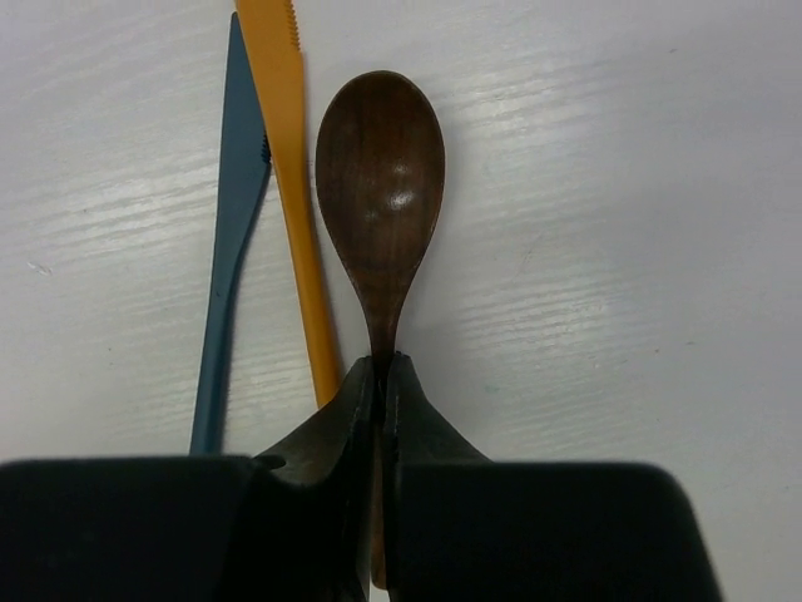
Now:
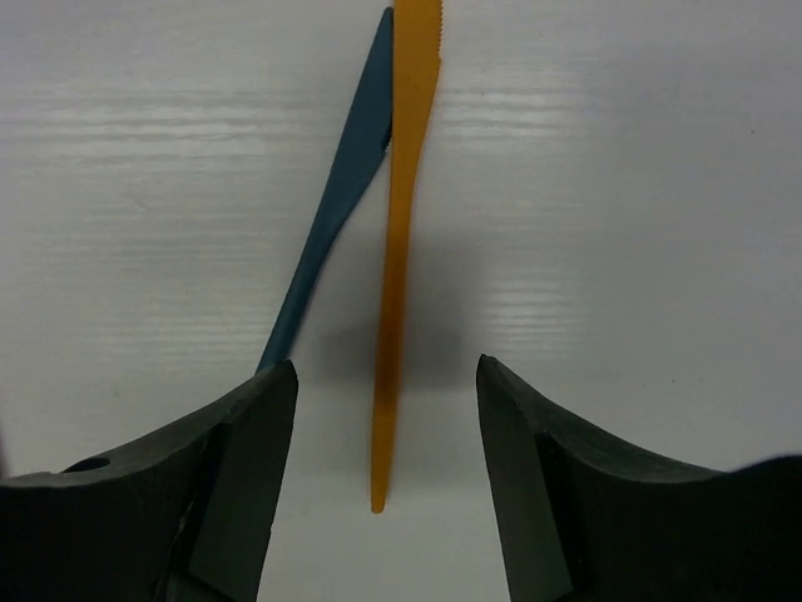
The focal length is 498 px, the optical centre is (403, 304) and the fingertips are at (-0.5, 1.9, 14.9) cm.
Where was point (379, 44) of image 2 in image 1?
[233, 55]
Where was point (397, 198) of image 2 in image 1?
[290, 204]
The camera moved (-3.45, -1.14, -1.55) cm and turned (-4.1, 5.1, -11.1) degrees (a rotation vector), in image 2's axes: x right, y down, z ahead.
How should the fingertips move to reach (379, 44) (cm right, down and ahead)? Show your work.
In image 1: (233, 55)
Lens distortion: small
Without the rotation = (233, 55) rotated by (4.1, -5.1, 11.1) degrees = (233, -35)
Shift in x = 233 - 379 = -146 px
Pixels from centre = 233 - 403 = -170 px
Depth = (focal length · move right - pixels from centre · move ahead) / shift = (498 · (-3.45) - (-170) · (-1.55)) / (-146) = (-1718.1 - 263.5) / (-146) = -1981.6 / (-146) = 13.6 cm
Right of the camera = (x - centre x) · depth / focal length = (379 - 403) · 13.6 / 498 = -0.7 cm
Down from the camera = (y - centre y) · depth / focal length = (44 - 304) · 13.6 / 498 = -7.1 cm
Offset = (right, down, depth) - fingertips = (-0.7, -7.1, 13.6) - (-0.5, 1.9, 14.9) = (-0.2, -9.0, -1.3) cm
Would closing now pinch that exact spot? no
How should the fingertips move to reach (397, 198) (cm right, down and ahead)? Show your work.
In image 1: (290, 204)
Lens distortion: small
Without the rotation = (290, 204) rotated by (4.1, -5.1, 11.1) degrees = (266, 138)
Shift in x = 266 - 397 = -131 px
Pixels from centre = 266 - 403 = -137 px
Depth = (focal length · move right - pixels from centre · move ahead) / shift = (498 · (-3.45) - (-137) · (-1.55)) / (-131) = (-1718.1 - 212.35) / (-131) = -1930.45 / (-131) = 14.7 cm
Right of the camera = (x - centre x) · depth / focal length = (397 - 403) · 14.7 / 498 = -0.2 cm
Down from the camera = (y - centre y) · depth / focal length = (198 - 304) · 14.7 / 498 = -3.1 cm
Offset = (right, down, depth) - fingertips = (-0.2, -3.1, 14.7) - (-0.5, 1.9, 14.9) = (0.3, -5.0, -0.2) cm
Would closing now pinch that exact spot? no
